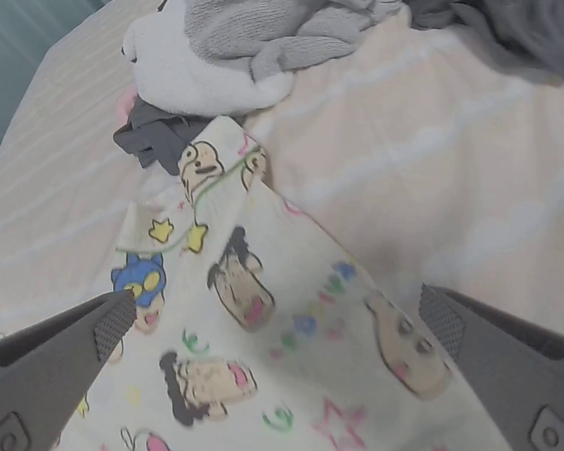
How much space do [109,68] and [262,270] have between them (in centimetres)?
48.7

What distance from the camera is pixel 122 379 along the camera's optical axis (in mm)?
200

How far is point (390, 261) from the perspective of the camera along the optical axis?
0.168 metres

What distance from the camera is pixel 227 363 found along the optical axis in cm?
17.9

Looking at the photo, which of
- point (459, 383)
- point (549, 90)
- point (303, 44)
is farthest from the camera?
point (303, 44)

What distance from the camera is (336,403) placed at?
0.153m

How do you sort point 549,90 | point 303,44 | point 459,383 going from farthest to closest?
1. point 303,44
2. point 549,90
3. point 459,383

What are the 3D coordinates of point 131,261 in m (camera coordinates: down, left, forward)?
(0.033, 0.119, 0.232)

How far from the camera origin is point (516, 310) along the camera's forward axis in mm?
133

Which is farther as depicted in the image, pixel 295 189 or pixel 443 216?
pixel 295 189

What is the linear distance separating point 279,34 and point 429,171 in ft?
0.579

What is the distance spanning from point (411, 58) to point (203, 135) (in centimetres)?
18.1

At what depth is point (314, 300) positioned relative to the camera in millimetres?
176

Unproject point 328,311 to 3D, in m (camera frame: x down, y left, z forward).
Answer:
(0.048, -0.025, 0.171)

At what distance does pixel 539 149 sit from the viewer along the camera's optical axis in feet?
0.492

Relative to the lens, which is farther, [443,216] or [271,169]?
[271,169]

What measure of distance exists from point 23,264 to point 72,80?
0.424 meters

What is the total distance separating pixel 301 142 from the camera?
0.719ft

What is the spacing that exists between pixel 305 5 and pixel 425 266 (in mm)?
235

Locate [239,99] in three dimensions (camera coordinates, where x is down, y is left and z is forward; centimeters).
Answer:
(-10.0, 3.4, 22.8)

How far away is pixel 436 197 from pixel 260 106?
15.3cm

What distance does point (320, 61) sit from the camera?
9.52 inches

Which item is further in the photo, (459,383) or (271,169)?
(271,169)
